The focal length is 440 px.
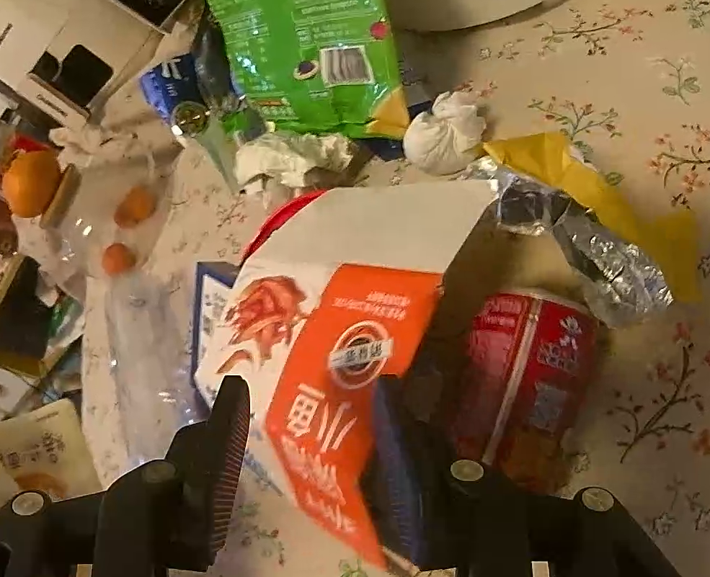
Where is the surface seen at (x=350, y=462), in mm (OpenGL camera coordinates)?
(-1, -56, -136)

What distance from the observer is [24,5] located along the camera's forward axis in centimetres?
36.7

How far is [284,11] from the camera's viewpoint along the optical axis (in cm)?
22.0

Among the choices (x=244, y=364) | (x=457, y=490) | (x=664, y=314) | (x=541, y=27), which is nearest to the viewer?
(x=457, y=490)

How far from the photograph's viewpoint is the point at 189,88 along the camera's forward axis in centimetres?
30.1

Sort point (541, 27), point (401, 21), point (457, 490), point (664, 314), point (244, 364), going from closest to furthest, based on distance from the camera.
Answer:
point (457, 490) < point (664, 314) < point (244, 364) < point (541, 27) < point (401, 21)

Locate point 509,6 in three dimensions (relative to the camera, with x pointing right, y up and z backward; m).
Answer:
(0.106, 0.182, -0.235)

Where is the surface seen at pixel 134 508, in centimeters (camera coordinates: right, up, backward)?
(-3.8, -4.0, -6.4)

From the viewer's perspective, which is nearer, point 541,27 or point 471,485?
point 471,485

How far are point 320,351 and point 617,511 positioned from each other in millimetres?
114

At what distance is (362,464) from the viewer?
13.4 centimetres

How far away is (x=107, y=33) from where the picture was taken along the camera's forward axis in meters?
0.457

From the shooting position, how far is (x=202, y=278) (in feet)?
0.867

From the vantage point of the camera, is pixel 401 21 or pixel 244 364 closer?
pixel 244 364

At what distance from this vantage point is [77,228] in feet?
1.388

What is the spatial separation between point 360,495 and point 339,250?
0.099 metres

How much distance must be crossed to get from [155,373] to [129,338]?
44mm

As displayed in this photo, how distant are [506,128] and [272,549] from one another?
0.901 ft

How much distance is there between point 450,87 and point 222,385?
9.59 inches

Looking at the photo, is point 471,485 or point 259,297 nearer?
point 471,485

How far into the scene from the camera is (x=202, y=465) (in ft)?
0.269

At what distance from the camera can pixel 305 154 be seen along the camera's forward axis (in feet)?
0.851

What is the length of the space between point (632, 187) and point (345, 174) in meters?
0.179
